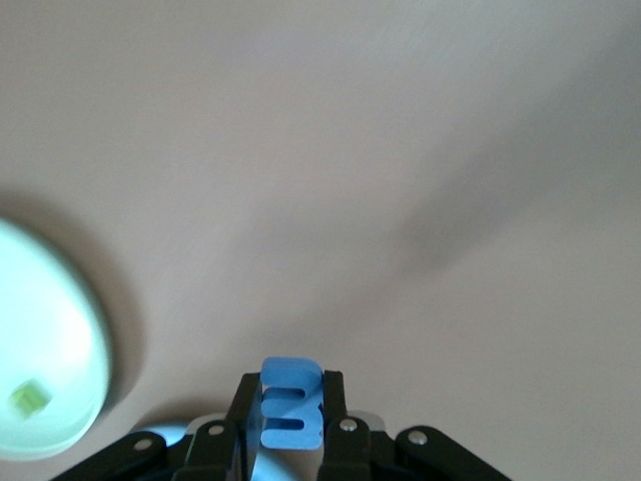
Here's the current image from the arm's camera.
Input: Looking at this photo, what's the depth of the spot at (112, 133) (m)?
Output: 0.249 m, roughly.
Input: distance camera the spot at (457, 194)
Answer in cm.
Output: Roughly 23.1 cm.
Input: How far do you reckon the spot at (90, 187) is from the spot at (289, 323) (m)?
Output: It's about 0.158 m.
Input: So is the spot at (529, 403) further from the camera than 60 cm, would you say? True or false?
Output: False.
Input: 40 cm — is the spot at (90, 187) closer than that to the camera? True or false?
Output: True.
